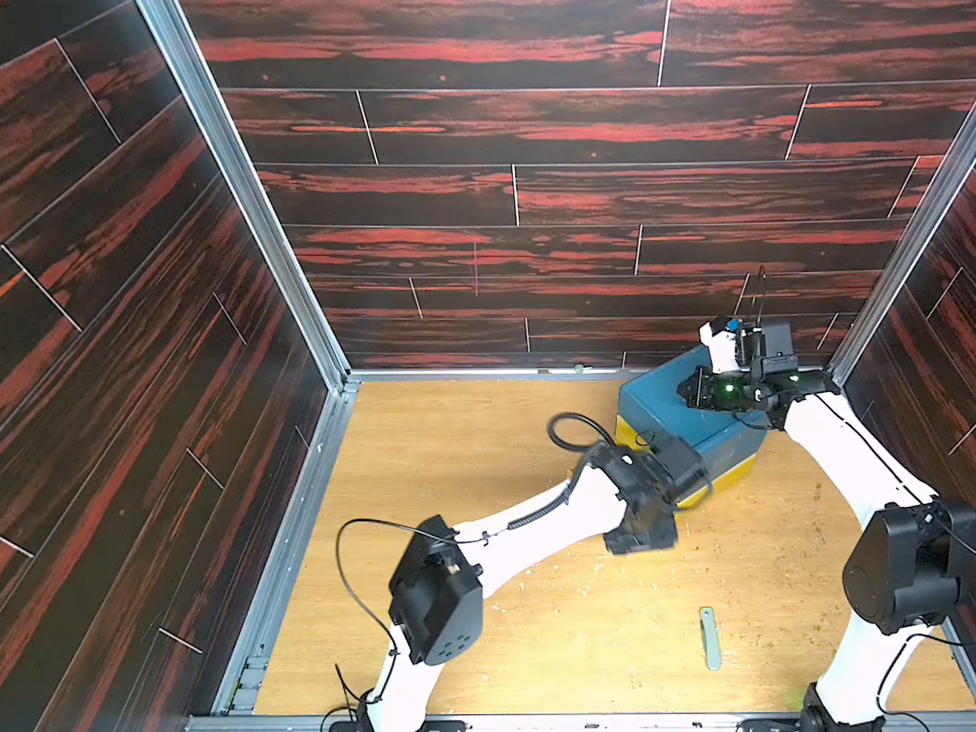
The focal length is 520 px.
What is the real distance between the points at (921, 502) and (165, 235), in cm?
99.2
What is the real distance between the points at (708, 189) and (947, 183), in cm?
39.8
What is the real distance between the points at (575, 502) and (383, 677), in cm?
30.4
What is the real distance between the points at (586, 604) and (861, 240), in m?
0.846
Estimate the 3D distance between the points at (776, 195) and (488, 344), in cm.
65.0
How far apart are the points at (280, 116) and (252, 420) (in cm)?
50.9
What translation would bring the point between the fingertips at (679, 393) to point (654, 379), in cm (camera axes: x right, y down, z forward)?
-4.1, -2.5, 1.5
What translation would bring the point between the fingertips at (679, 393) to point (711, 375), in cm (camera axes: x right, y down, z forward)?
2.8, -2.0, -10.1
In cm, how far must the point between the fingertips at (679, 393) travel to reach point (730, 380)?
13.8
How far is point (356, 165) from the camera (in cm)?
87.7
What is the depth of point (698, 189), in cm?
90.0
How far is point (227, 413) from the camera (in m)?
0.868
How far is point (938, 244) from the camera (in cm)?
93.9
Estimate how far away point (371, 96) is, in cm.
79.5
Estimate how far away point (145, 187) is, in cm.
70.2
